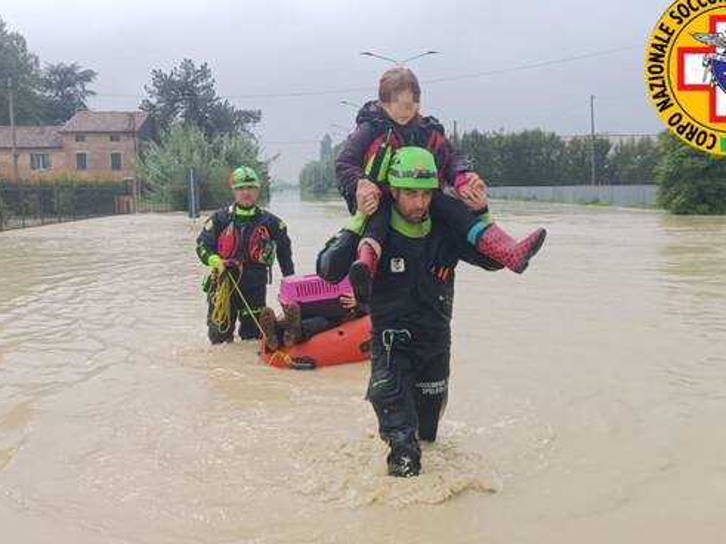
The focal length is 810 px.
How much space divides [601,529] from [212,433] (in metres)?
2.40

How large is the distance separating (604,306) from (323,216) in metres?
29.4

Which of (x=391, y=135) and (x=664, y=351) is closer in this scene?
(x=391, y=135)

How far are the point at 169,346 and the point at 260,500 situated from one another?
12.7ft

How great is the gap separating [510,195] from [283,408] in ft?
225

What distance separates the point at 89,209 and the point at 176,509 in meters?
45.4

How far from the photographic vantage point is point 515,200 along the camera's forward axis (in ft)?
227

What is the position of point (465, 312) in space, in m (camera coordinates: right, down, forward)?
(1.19, 0.47, 9.44)

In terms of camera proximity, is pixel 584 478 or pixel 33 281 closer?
pixel 584 478

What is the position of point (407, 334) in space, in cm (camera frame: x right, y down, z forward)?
(22, 31, 401)

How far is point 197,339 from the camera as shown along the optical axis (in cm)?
780

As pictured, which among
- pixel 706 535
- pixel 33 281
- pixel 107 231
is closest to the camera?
pixel 706 535

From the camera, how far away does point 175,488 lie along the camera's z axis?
404cm

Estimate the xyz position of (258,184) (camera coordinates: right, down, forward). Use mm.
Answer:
(-898, -752, 6864)

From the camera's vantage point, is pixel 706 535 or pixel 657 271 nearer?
pixel 706 535

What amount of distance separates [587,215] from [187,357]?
1321 inches

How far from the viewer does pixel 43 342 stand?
7.72 metres

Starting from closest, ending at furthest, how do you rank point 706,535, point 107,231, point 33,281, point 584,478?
1. point 706,535
2. point 584,478
3. point 33,281
4. point 107,231

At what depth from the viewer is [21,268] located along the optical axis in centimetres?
1493

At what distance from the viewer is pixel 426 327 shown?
4046mm

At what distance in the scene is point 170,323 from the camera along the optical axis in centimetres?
876

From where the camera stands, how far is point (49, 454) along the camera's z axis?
4.53 m

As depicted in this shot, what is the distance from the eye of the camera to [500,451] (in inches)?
181
